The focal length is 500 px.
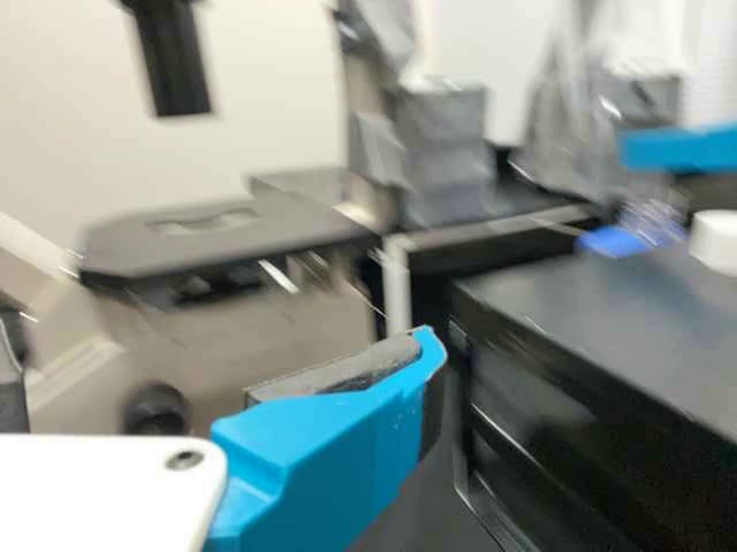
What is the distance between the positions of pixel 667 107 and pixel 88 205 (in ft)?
3.15

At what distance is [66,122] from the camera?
92.7 cm

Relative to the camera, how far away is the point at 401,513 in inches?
14.50

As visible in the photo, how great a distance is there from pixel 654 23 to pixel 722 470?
43.0 cm

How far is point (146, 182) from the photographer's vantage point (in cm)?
99.6

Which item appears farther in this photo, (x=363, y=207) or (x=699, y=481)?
(x=363, y=207)

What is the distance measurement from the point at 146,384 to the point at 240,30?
0.75 m

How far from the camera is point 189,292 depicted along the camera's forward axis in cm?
39.2

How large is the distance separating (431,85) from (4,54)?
861mm

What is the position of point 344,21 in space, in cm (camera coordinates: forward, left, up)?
(35.2, 1.6, 17.8)

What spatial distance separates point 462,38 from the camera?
2.216ft

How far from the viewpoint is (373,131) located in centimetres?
38.8

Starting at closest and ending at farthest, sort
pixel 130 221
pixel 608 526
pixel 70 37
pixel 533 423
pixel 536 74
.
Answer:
pixel 608 526, pixel 533 423, pixel 130 221, pixel 536 74, pixel 70 37

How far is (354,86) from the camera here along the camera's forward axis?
383mm

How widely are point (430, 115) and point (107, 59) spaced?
0.79 m

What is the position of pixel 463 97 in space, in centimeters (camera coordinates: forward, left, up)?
(39.9, -7.5, 14.2)

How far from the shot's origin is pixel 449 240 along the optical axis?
1.541ft

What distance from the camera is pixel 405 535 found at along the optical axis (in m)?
0.35

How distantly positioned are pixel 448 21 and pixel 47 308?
0.61m

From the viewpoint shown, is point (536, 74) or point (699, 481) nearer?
point (699, 481)

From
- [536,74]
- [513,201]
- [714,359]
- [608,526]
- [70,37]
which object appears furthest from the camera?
[70,37]

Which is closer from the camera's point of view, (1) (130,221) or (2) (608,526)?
(2) (608,526)

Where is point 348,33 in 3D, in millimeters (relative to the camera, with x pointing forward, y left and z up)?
(354, 14, 170)
